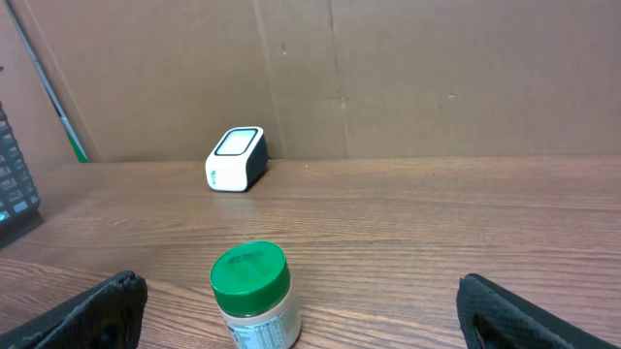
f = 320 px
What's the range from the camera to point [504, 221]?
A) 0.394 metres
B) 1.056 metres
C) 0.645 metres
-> A
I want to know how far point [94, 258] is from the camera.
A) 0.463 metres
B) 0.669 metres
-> A
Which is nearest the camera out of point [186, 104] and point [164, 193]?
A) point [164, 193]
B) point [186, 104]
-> A
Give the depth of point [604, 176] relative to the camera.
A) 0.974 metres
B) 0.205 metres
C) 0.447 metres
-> C
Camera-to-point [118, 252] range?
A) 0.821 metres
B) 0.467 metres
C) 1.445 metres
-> B
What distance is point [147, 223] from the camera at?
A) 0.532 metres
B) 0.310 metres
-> A
